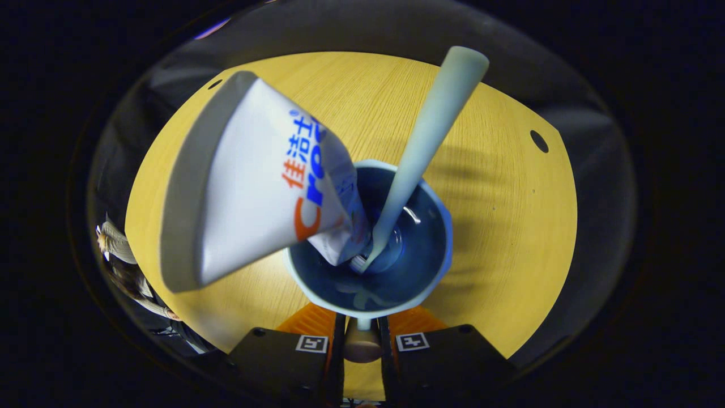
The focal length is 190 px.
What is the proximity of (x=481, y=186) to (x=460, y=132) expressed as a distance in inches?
3.56

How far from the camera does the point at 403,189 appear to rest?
0.301ft

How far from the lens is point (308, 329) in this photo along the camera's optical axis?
0.072 m

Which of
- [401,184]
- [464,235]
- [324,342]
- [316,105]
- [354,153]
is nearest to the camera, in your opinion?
[324,342]

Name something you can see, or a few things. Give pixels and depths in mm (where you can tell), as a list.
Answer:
- bench (509, 226): 170 mm
- cup (396, 283)

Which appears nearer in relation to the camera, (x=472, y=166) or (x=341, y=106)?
(x=472, y=166)

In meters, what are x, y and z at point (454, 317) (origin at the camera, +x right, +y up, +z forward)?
(0.102, -0.137, 0.149)

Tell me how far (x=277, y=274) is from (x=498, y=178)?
296 millimetres

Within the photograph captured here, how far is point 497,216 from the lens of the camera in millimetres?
174

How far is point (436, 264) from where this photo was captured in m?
0.083

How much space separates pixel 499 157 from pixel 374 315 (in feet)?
0.865

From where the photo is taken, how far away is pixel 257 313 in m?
0.155

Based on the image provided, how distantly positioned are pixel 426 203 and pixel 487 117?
0.270 m

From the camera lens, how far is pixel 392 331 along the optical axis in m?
0.072

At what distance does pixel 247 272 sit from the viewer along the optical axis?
166mm

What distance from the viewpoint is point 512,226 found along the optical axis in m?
0.170

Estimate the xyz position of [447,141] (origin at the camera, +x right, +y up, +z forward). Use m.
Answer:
(0.107, 0.096, 0.199)

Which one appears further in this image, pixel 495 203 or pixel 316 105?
pixel 316 105
